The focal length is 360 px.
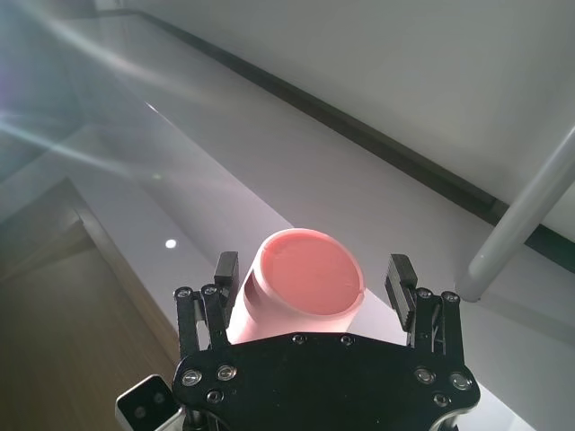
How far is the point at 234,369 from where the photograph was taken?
0.366 feet

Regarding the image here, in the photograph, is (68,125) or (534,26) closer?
(534,26)

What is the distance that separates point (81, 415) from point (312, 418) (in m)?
1.266

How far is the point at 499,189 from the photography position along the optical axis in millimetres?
765

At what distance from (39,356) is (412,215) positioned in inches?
49.67

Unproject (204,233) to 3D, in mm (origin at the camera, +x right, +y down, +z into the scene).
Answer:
(-301, 49, 1254)

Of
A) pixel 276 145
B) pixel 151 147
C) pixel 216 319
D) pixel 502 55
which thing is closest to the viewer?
pixel 216 319

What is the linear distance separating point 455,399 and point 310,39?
40.72 inches

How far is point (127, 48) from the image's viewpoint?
1.463 metres

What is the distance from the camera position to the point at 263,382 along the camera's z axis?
0.108 meters

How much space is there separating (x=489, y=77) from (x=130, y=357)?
50.05 inches

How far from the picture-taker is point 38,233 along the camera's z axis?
1.485 meters

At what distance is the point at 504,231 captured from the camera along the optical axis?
0.560m

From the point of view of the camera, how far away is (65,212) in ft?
5.086

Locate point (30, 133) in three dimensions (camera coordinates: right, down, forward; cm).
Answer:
(-123.5, -41.1, 167.4)

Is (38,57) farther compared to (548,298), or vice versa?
(38,57)

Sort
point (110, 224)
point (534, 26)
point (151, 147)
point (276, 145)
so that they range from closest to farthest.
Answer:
point (534, 26), point (276, 145), point (151, 147), point (110, 224)

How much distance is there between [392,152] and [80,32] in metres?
1.478

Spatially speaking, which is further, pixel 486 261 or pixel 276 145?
pixel 276 145

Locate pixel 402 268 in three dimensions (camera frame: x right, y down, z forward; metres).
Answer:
(0.056, 0.025, 0.176)

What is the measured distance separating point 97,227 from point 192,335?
1.559 m

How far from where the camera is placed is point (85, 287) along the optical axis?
1329 mm

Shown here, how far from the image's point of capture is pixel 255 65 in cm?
123.7
